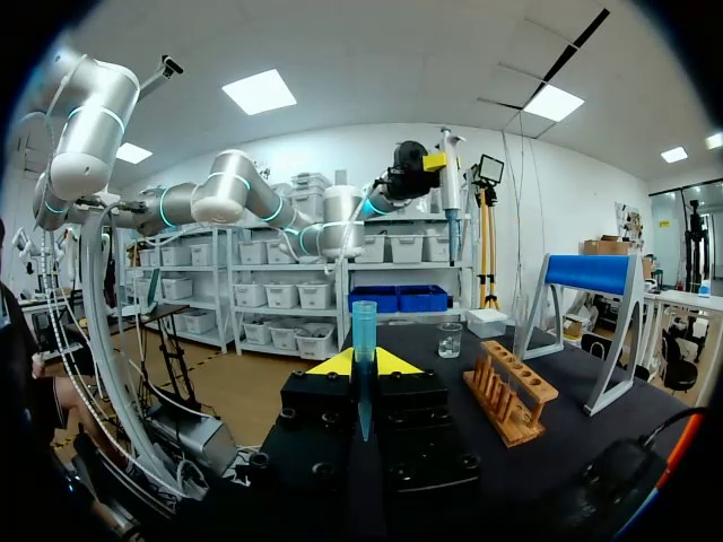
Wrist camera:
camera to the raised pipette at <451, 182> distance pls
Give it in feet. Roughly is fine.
~1 ft
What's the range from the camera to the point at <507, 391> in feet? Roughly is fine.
~1 ft
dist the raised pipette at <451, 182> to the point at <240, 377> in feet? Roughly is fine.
~7 ft
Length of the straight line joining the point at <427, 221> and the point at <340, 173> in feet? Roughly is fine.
~3 ft
